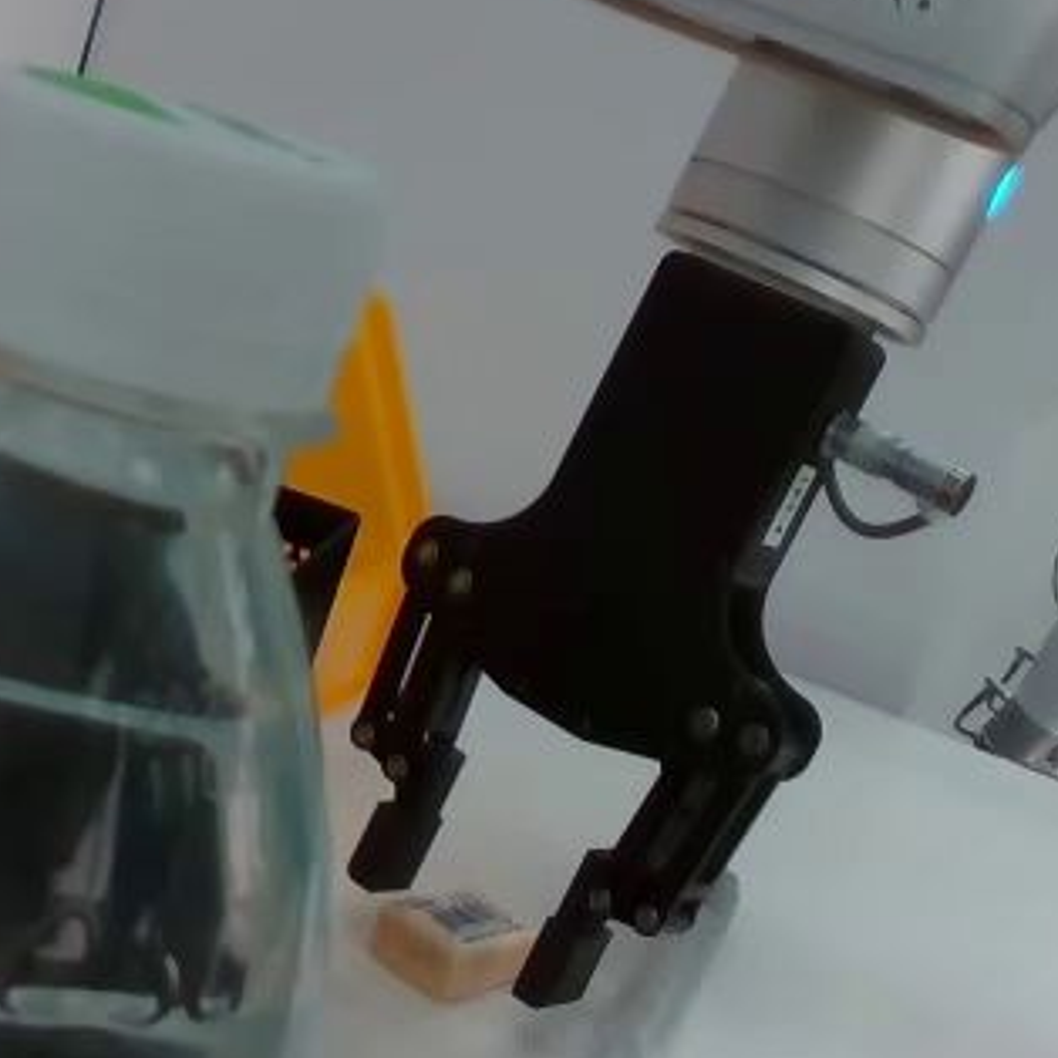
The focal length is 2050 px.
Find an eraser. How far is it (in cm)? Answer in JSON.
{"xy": [446, 941], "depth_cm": 43.7}
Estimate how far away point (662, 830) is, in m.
0.396
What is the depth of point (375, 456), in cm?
52.8
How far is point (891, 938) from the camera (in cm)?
53.9
